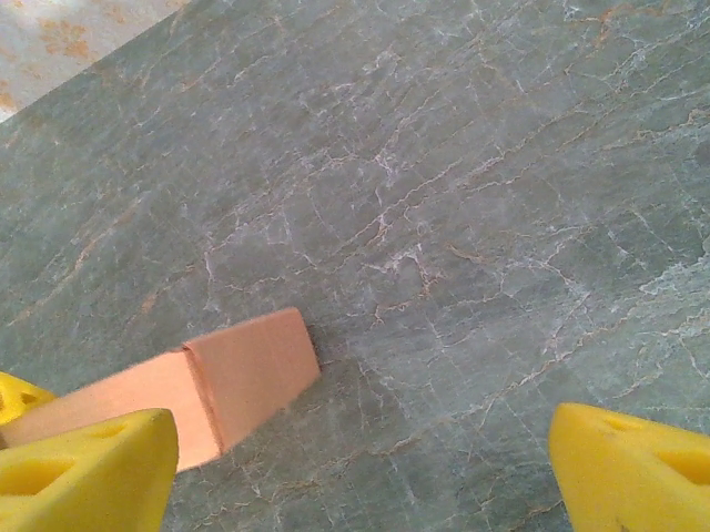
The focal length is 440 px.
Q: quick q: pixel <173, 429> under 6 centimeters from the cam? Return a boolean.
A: false
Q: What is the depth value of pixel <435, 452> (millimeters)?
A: Close to 207 millimeters.
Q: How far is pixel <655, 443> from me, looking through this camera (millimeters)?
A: Around 72 millimeters.
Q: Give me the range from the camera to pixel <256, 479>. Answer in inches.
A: 9.5 inches.
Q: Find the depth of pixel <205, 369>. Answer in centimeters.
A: Looks like 15.2 centimeters.
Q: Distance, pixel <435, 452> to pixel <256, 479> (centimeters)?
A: The distance is about 10.5 centimeters.
